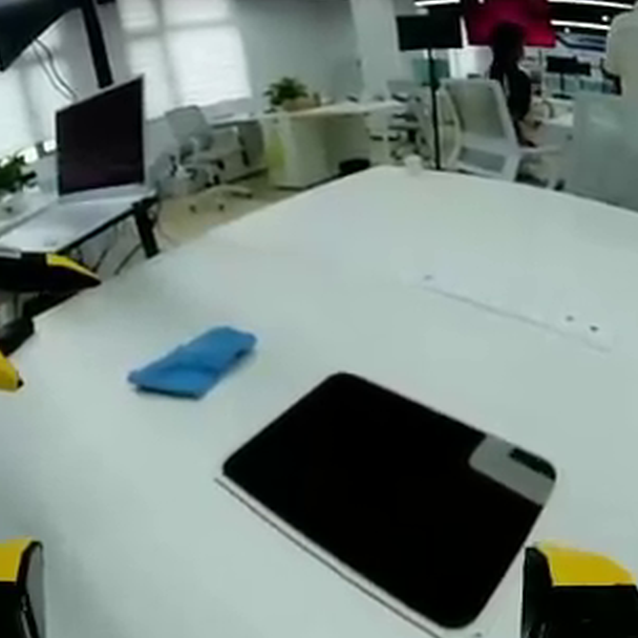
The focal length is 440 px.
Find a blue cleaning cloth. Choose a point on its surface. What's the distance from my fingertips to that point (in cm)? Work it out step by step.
Where the fingertips would meet: at (300, 532), depth ≈ 12.8 cm
Blue cleaning cloth: at (198, 364), depth ≈ 45.9 cm
Ahead = object depth - fingertip depth = 45.9 - 12.8 = 33.1 cm
Right of the fingertips ≈ -7.9 cm
Down from the fingertips ≈ -4.3 cm
Straight-line distance = √(ahead² + right² + down²) = √(33.1² + (-7.9)² + (-4.3)²) = 34.3 cm
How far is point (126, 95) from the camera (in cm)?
74.9
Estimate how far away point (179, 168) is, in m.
4.088
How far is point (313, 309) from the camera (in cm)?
54.4
